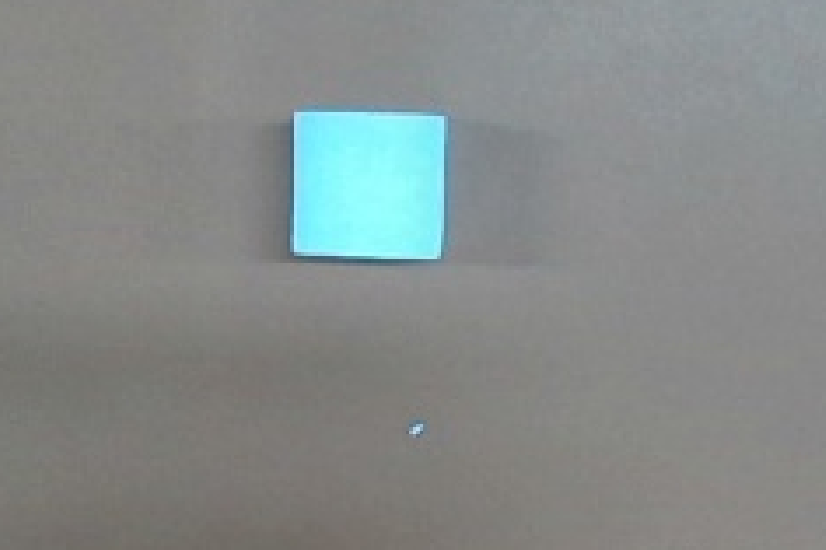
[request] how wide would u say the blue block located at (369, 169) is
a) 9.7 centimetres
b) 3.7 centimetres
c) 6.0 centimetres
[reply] c
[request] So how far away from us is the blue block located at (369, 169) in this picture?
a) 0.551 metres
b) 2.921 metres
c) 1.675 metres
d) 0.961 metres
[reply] a
